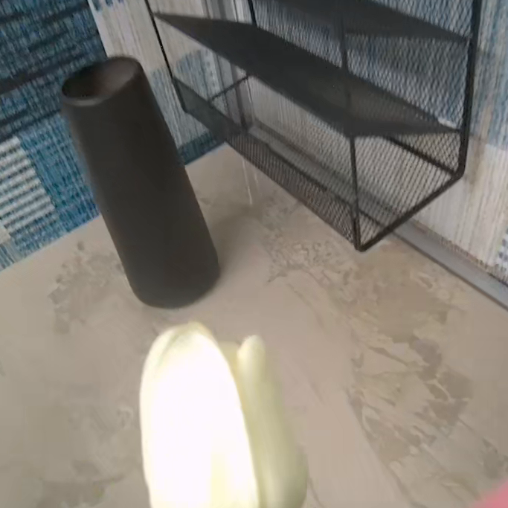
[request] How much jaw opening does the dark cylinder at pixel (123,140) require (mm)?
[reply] Roughly 82 millimetres
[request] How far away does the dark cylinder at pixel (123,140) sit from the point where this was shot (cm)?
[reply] Roughly 40.1 centimetres
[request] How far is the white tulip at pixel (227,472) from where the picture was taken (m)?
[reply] Roughly 0.094 metres
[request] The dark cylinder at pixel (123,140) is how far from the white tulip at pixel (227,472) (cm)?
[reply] Roughly 36.1 centimetres
